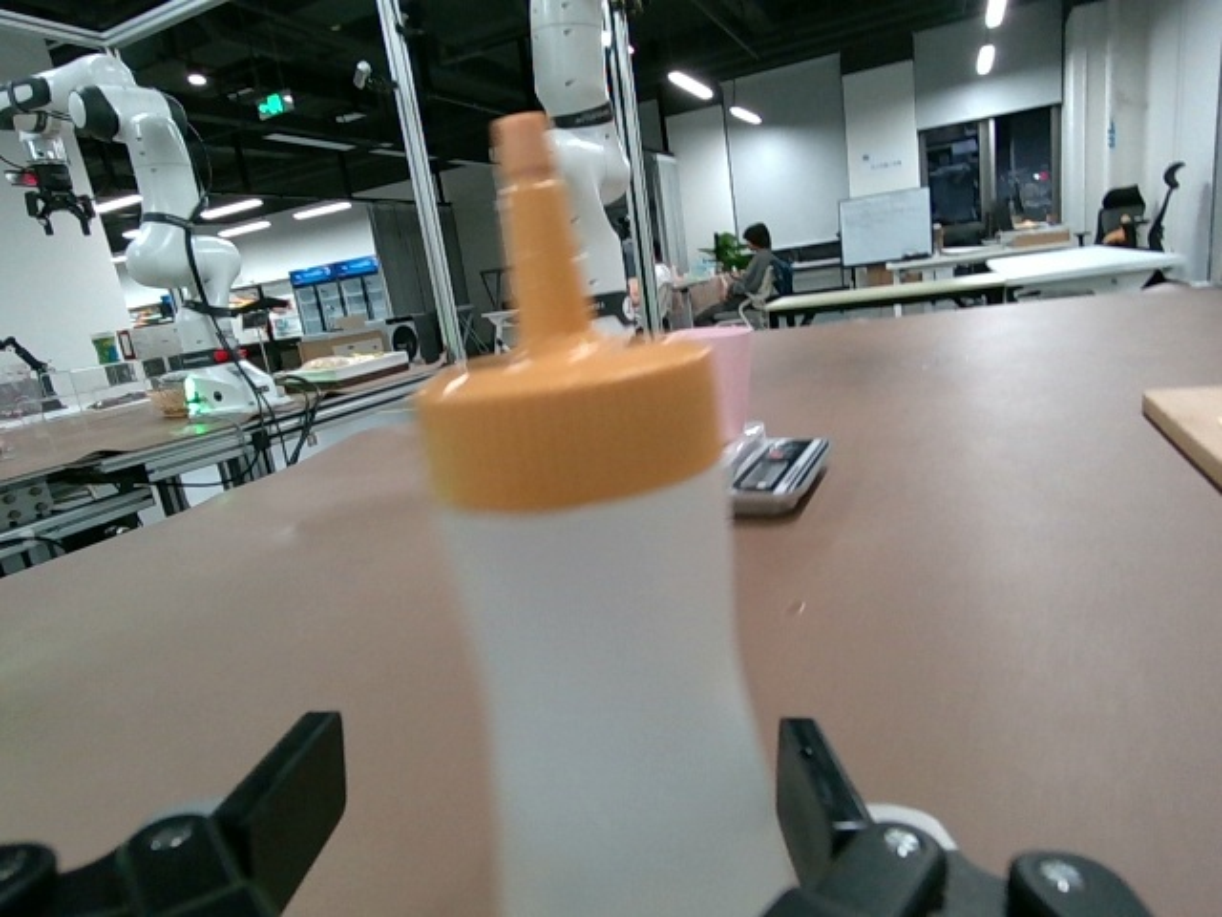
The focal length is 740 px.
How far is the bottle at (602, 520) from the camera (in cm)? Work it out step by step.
Actual size: about 4.7 cm
Opposite edges: (445, 543), (727, 502)
Apparent size = sqrt((727 - 445)^2 + (543 - 502)^2) = 285 px
Depth = focal length * actual size / apparent size = 740 * 4.7 / 285 = 12.2 cm
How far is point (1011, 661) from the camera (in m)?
0.297
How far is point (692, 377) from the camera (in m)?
0.101
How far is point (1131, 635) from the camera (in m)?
0.303
